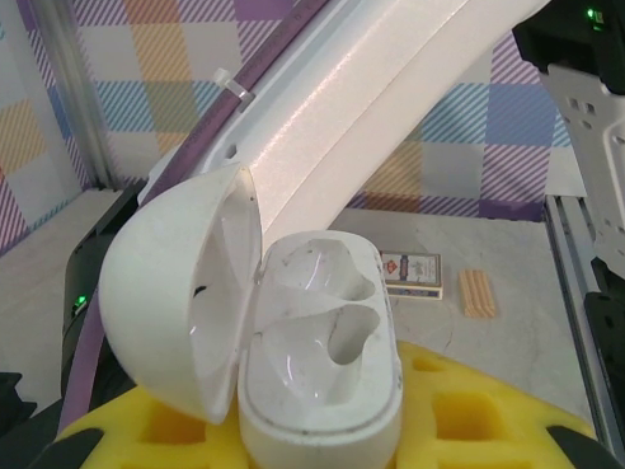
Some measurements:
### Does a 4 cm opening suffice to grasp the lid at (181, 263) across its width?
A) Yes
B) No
A

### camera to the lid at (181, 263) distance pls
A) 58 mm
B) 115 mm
A

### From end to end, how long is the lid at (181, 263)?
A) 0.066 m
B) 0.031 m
B

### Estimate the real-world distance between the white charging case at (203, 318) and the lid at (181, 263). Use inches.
0.3 in.

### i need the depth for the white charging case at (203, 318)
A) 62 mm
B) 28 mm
A

